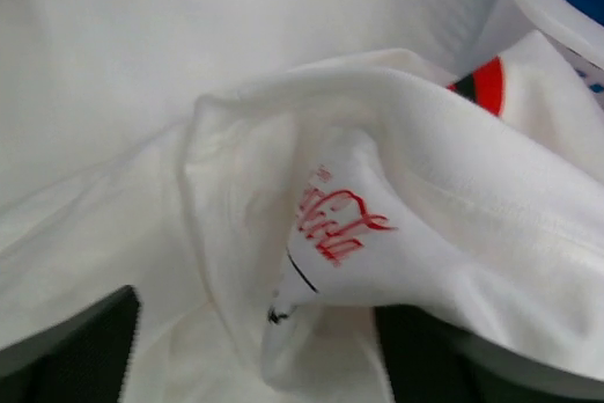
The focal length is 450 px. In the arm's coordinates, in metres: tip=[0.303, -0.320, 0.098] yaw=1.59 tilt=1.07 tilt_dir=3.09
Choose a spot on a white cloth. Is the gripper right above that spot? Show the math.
White cloth: at (508, 242)
Going straight down, the gripper lands at: (242, 308)
Gap right in the picture ≈ 0.056 m
Gap up in the picture ≈ 0.011 m
Picture right, in the arm's axes = (cos(yaw), sin(yaw)) = (cos(1.59), sin(1.59)) = (-0.019, 1.000)
Picture up, in the arm's axes = (-sin(yaw), cos(yaw)) = (-1.000, -0.019)
Move = gap right · picture right + gap up · picture up = 0.056 · (-0.019, 1.000) + 0.011 · (-1.000, -0.019) = (-0.012, 0.056) m
Target = tip + move = (0.303, -0.320) + (-0.012, 0.056) = (0.291, -0.264) m
Distance to move = √((-0.012)² + 0.056²) = 0.057 m
Lined up (within 0.02 m)? 0.057 ≥ 0.02, so no
